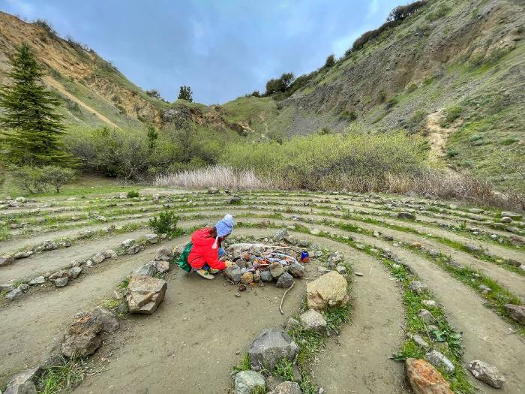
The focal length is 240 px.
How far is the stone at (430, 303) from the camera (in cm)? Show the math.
Edges: (422, 303), (436, 303)
Real size ≈ 22.3 cm
Apparent size = 436 - 422 = 14 px
Distance = focal length · real size / apparent size = 240 · 22.3 / 14 = 382.3 cm
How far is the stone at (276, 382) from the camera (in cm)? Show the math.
Edges: (267, 391), (284, 379)
Real size ≈ 21.3 cm
Apparent size = √((284 - 267)² + (391 - 379)²) = 21 px
Distance = focal length · real size / apparent size = 240 · 21.3 / 21 = 243.4 cm
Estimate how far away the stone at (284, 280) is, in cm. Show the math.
Edges: (276, 280), (293, 280)
Real size ≈ 30.6 cm
Apparent size = 293 - 276 = 17 px
Distance = focal length · real size / apparent size = 240 · 30.6 / 17 = 432.0 cm
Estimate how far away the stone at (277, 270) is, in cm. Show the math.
Edges: (271, 264), (277, 278)
Real size ≈ 28.4 cm
Apparent size = √((277 - 271)² + (278 - 264)²) = 15 px
Distance = focal length · real size / apparent size = 240 · 28.4 / 15 = 454.4 cm
